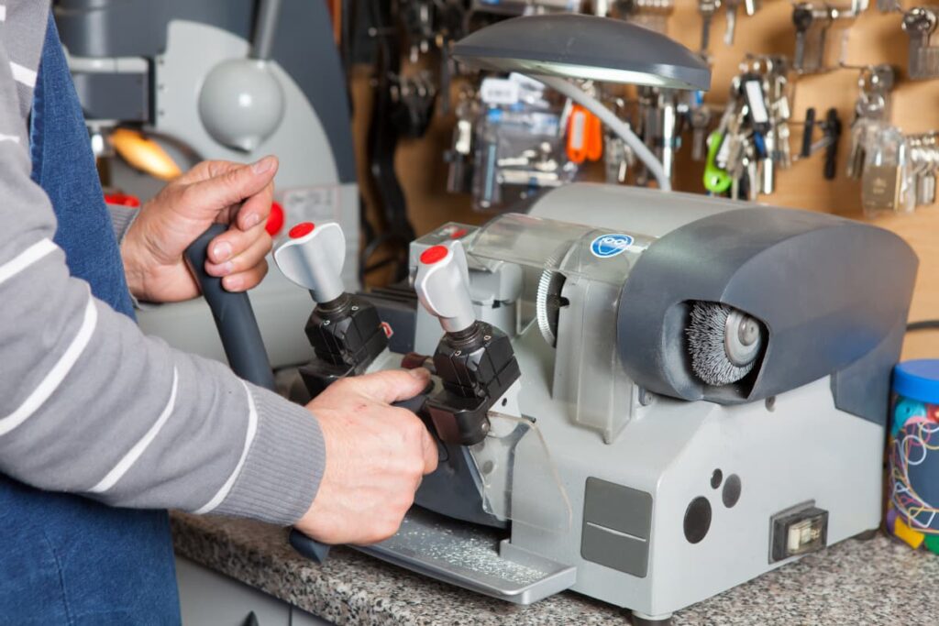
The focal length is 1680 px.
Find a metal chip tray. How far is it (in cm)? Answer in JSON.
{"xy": [472, 559], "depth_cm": 119.8}
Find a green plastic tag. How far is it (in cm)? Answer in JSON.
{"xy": [712, 169], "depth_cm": 152.1}
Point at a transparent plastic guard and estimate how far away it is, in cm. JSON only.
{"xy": [580, 312], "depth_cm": 117.1}
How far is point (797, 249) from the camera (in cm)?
113.3
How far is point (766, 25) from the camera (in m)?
1.524
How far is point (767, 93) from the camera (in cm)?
148.0
